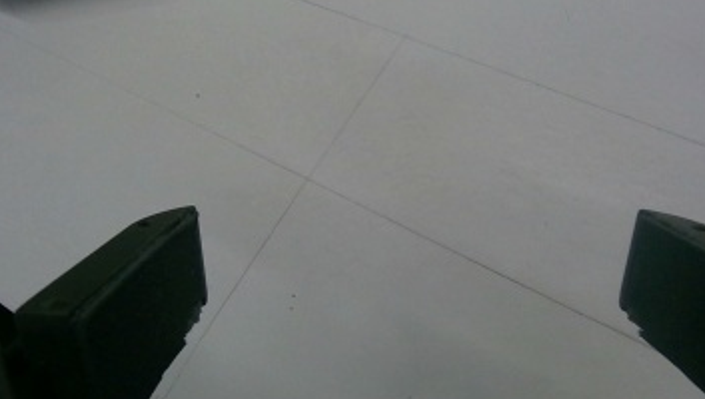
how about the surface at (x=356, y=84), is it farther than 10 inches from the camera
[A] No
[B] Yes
A
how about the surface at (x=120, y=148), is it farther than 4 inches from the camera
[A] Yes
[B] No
A
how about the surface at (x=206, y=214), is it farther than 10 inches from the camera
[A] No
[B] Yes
A
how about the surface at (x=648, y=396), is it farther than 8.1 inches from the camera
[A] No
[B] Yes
A
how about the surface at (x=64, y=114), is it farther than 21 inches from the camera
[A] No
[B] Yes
A
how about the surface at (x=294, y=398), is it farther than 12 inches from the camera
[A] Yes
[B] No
B
